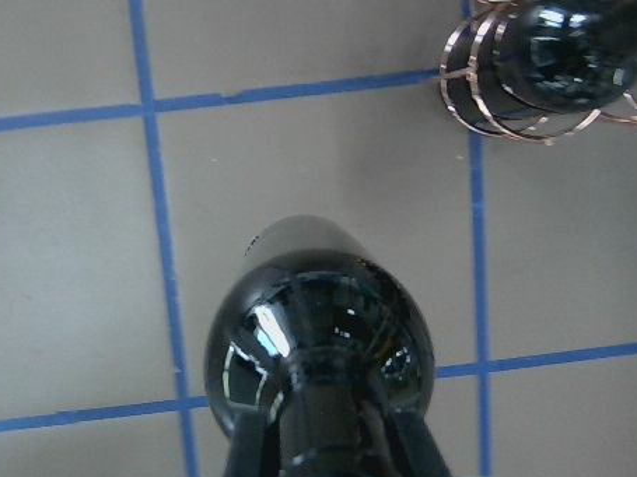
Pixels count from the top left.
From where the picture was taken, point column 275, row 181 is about 49.2 cm away.
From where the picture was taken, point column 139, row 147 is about 47.6 cm away.
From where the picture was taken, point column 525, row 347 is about 54.3 cm away.
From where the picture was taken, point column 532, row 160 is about 50.8 cm away.
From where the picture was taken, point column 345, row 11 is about 47.0 cm away.
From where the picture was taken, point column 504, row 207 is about 51.5 cm away.
